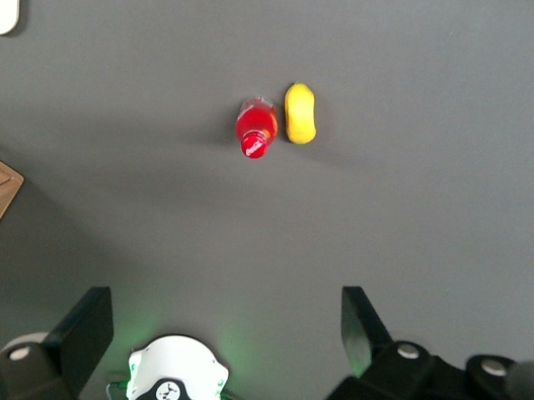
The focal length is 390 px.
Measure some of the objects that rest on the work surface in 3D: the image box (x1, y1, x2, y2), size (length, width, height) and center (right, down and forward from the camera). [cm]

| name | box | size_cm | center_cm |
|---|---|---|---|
| red ketchup bottle | [236, 96, 278, 159] | [4.5, 4.4, 17.9] | [-1.2, -10.1, 48.2] |
| yellow sponge | [285, 83, 316, 144] | [7.8, 3.9, 5.3] | [4.6, -12.1, 54.2] |

